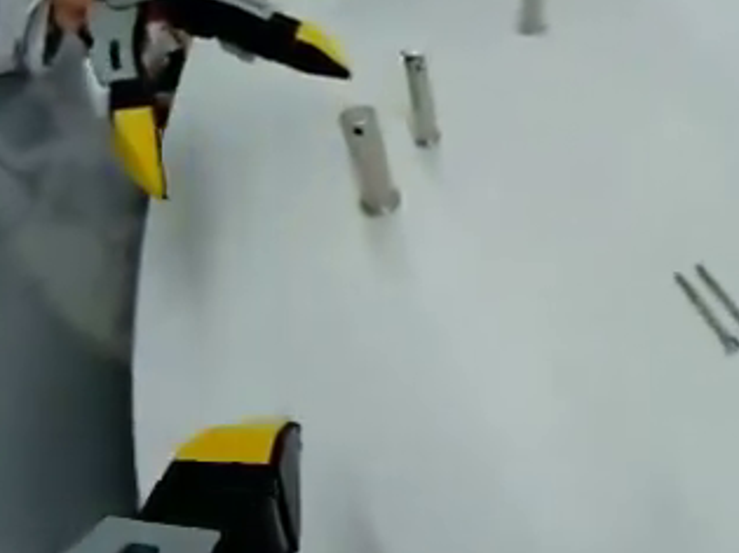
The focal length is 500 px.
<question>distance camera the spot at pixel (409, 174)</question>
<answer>approx. 12.1in</answer>
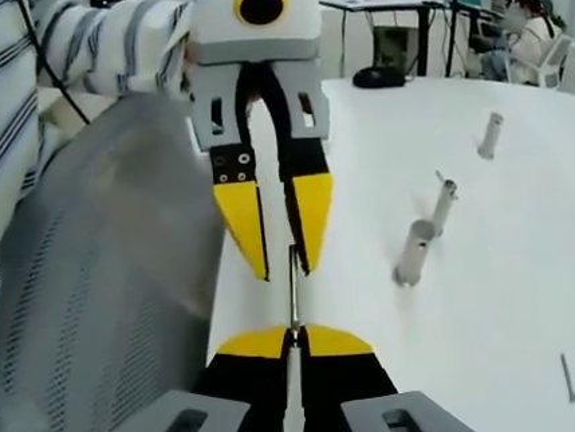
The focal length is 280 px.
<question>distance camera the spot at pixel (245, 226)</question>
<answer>approx. 5.1in</answer>
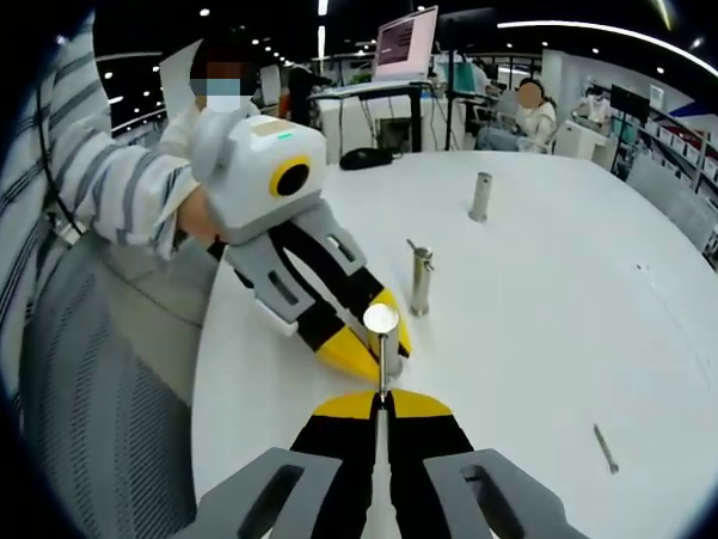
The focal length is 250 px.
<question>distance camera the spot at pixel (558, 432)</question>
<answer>approx. 4.4in</answer>
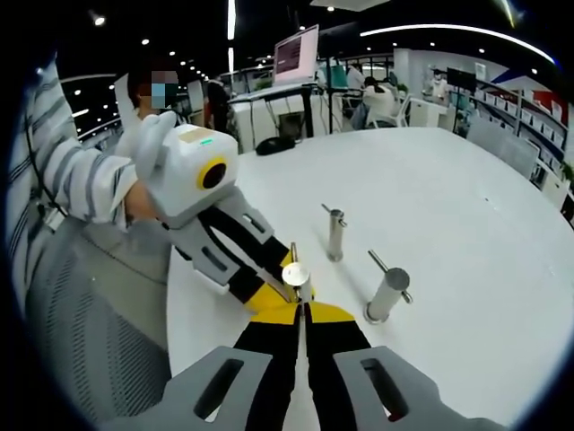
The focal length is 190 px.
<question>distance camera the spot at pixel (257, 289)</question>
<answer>approx. 5.5in</answer>
